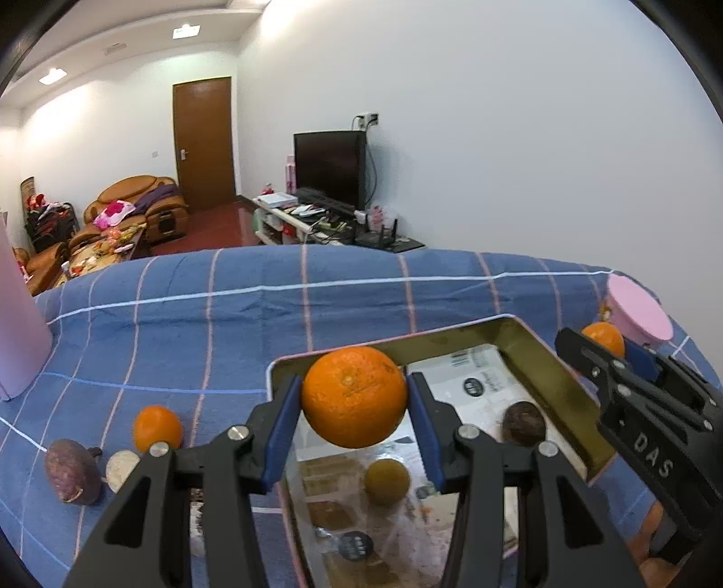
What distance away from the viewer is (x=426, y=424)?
0.263 ft

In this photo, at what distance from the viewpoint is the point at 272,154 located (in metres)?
2.429

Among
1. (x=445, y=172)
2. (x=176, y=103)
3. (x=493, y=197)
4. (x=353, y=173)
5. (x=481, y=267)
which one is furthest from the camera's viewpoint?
(x=176, y=103)

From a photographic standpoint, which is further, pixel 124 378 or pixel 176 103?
pixel 176 103

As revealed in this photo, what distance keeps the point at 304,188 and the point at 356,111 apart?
67.6 cm

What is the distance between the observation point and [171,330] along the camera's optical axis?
0.713ft

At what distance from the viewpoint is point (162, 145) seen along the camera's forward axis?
2616 millimetres

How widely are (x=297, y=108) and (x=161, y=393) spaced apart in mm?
2398

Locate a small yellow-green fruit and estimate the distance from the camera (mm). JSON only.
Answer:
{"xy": [387, 481], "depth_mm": 126}

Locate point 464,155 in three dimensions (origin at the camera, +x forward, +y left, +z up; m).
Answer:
(0.968, -0.465, 0.649)

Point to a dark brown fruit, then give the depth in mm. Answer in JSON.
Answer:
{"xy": [522, 422], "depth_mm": 146}

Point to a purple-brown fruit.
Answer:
(72, 471)

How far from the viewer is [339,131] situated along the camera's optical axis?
129.9 cm

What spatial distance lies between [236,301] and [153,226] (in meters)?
3.042

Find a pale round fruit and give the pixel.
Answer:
(120, 468)

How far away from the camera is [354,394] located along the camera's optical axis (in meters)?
0.102

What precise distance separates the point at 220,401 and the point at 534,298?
0.309 m

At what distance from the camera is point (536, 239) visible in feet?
2.797

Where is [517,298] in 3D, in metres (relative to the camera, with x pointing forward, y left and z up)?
(0.246, -0.166, 0.011)

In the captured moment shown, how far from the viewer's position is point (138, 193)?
2407 mm

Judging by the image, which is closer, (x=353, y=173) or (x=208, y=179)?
(x=353, y=173)

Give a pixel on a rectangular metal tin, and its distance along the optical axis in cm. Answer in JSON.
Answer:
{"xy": [549, 357], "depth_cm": 17.1}
